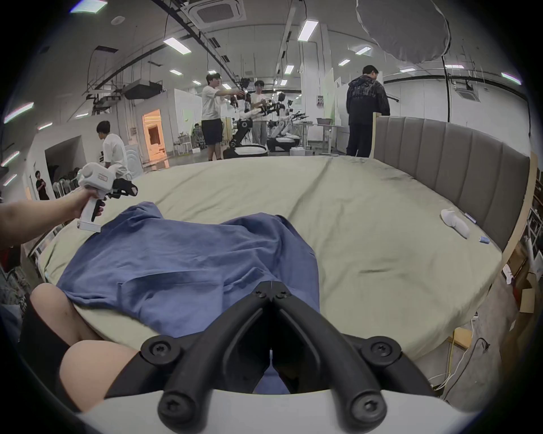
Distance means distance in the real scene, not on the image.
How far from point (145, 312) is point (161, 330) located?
0.035 meters

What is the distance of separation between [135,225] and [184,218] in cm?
14.6

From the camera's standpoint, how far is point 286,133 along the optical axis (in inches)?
170.32

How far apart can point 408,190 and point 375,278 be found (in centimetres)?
54.7

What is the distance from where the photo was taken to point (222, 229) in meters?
0.289

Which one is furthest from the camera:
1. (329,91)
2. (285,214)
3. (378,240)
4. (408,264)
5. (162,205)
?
(329,91)

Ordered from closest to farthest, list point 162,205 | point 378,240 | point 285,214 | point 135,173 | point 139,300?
1. point 139,300
2. point 378,240
3. point 285,214
4. point 162,205
5. point 135,173

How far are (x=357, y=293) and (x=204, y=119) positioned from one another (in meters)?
2.854

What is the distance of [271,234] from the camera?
10.26 inches

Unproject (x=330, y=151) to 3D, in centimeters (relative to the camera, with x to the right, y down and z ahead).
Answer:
(145.9, -162.0, 358.2)

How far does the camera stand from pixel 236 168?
0.802 m

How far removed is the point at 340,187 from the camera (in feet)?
1.704

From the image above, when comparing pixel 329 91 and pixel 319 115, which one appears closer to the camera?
pixel 329 91

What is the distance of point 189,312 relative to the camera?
16.4 centimetres

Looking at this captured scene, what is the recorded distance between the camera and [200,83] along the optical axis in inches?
211.42

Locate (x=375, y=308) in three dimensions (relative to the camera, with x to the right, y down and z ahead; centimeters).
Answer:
(13.8, 12.2, 16.3)

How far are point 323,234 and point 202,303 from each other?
0.805 ft

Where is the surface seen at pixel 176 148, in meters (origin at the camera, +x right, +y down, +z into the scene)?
(-4.026, -2.900, 5.637)

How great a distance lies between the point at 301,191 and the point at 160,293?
44.7 cm

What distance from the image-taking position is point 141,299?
0.536 ft

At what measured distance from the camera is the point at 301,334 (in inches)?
2.49

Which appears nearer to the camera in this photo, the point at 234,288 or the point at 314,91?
the point at 234,288

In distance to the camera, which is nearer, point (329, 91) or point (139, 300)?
point (139, 300)
